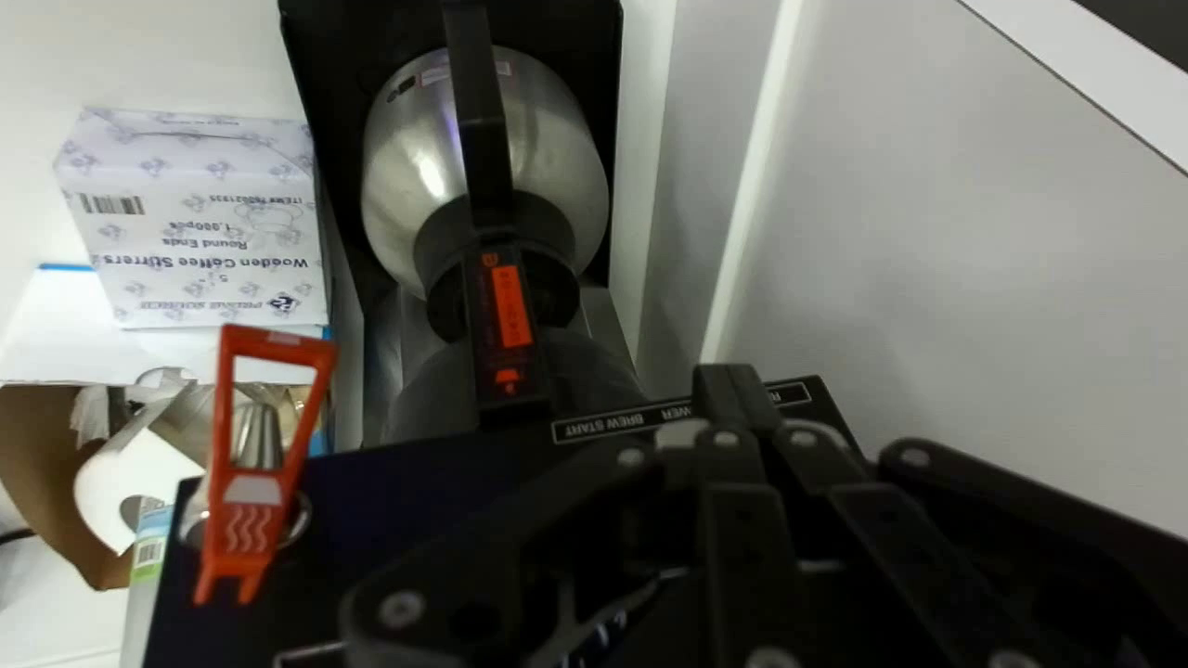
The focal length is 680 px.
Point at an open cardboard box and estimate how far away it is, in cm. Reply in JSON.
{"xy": [56, 501], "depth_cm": 61.9}
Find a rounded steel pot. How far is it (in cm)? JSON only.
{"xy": [404, 167], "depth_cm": 42.4}
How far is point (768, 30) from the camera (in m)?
0.36
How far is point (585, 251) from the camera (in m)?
0.48
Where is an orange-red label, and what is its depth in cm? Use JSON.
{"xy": [510, 306], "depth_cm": 25.8}
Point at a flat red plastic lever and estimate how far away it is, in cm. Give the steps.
Location: (246, 529)
Edges: (253, 600), (279, 332)
Apparent span = √((279 − 253)² + (600 − 332)²) = 269 px
Actual span ≈ 6.6 cm
Depth = focal length × actual span / apparent span = 680 × 6.6 / 269 = 16.7 cm
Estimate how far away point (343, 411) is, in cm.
62.9
